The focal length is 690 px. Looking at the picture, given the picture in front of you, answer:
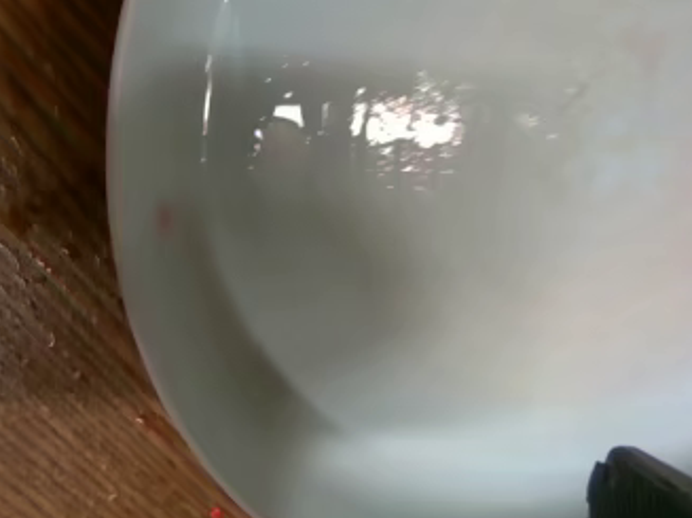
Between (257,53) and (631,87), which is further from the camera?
(631,87)

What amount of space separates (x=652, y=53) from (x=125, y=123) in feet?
0.328

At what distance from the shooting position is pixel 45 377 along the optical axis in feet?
0.441

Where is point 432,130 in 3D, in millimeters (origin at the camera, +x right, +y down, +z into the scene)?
(16, -24, 131)

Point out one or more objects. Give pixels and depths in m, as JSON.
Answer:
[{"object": "plate", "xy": [536, 170], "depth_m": 0.141}]

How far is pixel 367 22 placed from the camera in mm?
119

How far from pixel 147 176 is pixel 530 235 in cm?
8.0

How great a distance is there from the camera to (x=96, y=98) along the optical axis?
0.116 meters

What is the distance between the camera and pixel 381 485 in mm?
154

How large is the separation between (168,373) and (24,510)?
5.8cm

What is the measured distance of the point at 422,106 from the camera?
12.9 centimetres

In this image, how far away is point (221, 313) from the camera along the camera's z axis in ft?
0.425

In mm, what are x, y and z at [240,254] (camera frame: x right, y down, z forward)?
(-20, -1, 128)

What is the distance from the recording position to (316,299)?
13.7 centimetres

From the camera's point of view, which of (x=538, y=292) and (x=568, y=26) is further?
(x=538, y=292)

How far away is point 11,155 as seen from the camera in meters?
0.116
